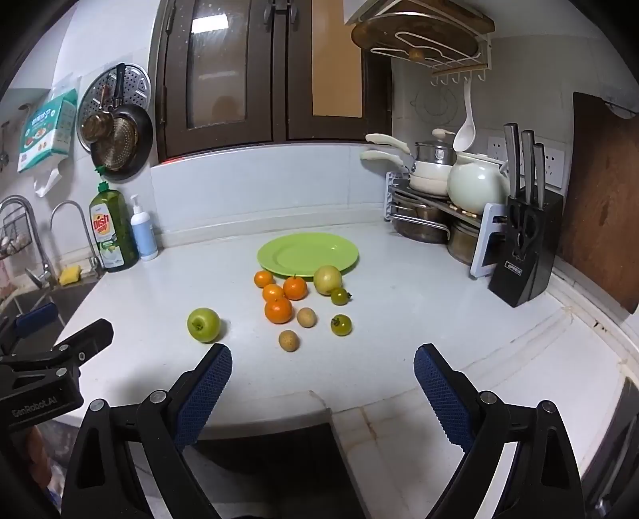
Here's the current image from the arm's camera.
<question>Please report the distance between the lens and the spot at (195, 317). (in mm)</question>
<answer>It's roughly 303 millimetres from the lens.</answer>
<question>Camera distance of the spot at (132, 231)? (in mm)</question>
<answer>The spot at (132, 231) sits about 529 millimetres away.</answer>
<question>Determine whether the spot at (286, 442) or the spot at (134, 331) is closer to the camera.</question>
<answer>The spot at (286, 442), I think.</answer>
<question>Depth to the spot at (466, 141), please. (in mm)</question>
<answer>Estimated at 479 millimetres.</answer>
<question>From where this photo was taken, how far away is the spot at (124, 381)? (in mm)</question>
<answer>The camera is 234 millimetres from the spot at (124, 381).</answer>
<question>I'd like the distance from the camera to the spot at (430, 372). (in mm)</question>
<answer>Estimated at 90 millimetres.</answer>
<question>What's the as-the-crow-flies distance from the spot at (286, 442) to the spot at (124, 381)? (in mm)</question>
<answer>Best guess: 240 millimetres.</answer>
